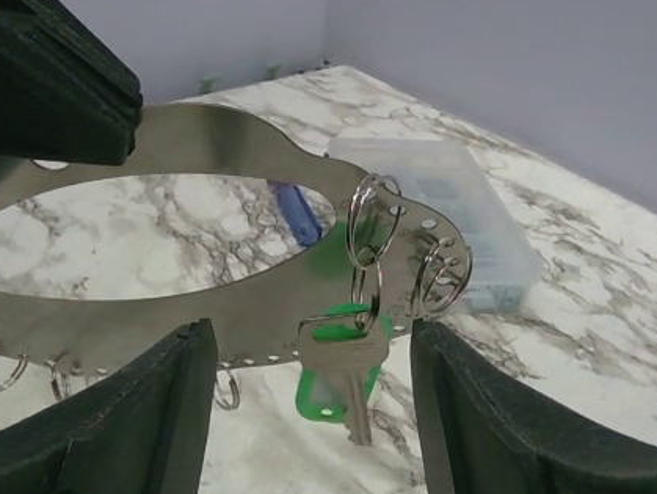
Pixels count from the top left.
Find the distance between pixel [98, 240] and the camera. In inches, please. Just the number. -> 19.3
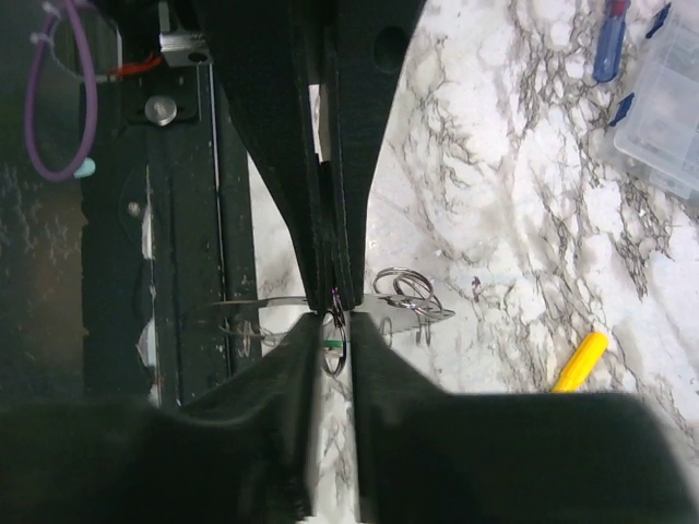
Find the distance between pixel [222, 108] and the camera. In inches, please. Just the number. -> 17.0
